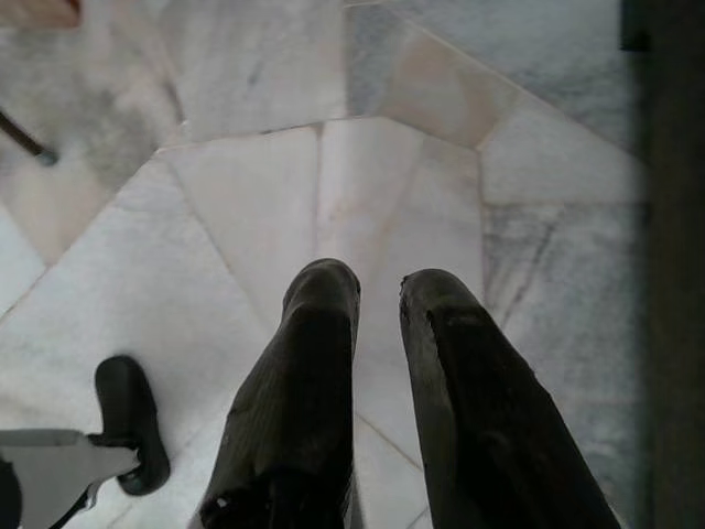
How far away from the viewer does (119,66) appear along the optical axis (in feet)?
2.147

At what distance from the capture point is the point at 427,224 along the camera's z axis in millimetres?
638

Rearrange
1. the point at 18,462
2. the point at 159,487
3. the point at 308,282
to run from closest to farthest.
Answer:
1. the point at 308,282
2. the point at 18,462
3. the point at 159,487

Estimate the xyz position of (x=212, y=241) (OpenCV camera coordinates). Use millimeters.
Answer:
(-203, -23, 637)

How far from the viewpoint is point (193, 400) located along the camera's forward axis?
623 millimetres

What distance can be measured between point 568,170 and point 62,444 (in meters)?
0.714

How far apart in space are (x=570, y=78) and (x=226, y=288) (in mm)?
592

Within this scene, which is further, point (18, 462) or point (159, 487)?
point (159, 487)

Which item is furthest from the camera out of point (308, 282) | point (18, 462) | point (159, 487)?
point (159, 487)

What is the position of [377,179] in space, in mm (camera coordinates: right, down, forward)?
(37, -115, 641)

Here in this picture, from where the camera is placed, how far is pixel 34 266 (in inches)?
25.09

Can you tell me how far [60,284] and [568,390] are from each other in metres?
0.752

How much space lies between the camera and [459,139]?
64.6cm

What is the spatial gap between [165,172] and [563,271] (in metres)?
0.599

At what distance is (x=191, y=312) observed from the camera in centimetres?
63.0

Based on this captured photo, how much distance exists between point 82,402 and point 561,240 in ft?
2.395

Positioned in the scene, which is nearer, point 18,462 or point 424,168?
point 18,462

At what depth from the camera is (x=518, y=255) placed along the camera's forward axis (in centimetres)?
63.8

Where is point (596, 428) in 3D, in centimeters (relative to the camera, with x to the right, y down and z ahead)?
(35.2, 24.5, 62.8)

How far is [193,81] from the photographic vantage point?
0.653 metres

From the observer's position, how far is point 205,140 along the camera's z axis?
647 mm

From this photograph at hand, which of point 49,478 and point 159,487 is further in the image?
point 159,487

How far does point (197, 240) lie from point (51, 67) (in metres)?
0.344
